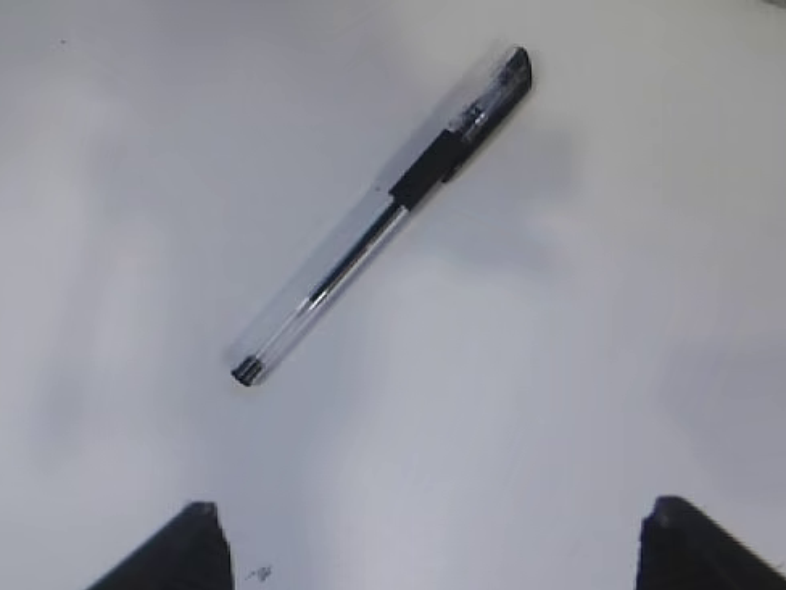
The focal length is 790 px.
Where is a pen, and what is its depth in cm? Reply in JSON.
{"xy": [384, 215], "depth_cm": 27.3}
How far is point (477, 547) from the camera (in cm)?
28.7
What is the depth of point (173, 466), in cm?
27.5
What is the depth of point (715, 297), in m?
0.291
